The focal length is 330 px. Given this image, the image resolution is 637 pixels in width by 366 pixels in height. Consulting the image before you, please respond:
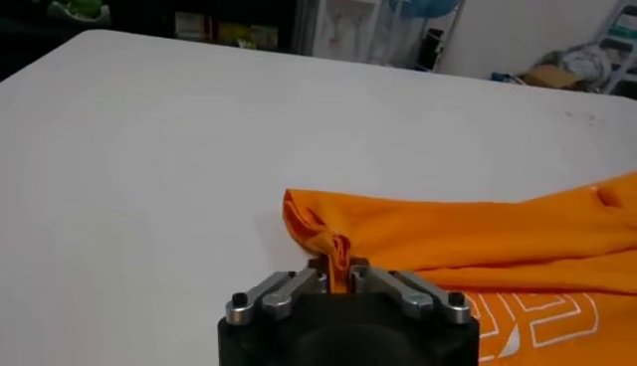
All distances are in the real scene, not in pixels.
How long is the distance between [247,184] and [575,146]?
499 mm

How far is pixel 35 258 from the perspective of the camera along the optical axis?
0.20m

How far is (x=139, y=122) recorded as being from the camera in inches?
13.15

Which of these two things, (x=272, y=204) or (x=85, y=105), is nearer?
(x=272, y=204)

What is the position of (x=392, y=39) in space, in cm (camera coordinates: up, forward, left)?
(90.4, 200.8, -43.9)

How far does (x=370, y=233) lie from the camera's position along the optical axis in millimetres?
265

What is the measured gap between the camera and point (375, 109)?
467 mm

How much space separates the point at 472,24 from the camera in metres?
2.06

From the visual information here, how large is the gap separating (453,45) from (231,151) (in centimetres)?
221.0

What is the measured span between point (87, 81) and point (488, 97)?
634 millimetres

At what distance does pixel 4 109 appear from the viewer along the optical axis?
0.31 m

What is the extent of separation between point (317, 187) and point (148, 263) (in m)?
0.15

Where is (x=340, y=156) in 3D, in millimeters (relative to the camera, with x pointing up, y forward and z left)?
(31, 350, -21)

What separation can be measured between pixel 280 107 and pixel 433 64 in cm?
176.0

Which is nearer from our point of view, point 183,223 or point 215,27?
point 183,223

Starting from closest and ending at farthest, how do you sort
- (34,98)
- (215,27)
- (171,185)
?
(171,185) → (34,98) → (215,27)

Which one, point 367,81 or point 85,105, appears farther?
point 367,81

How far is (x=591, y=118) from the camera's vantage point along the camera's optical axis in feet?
2.02

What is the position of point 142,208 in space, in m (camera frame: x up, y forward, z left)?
(-0.017, 0.243, 0.134)

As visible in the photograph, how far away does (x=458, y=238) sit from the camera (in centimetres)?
26.3

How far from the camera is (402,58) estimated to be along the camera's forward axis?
2092 mm

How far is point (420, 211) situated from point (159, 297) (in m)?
0.20

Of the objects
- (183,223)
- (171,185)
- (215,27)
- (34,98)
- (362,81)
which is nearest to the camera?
(183,223)
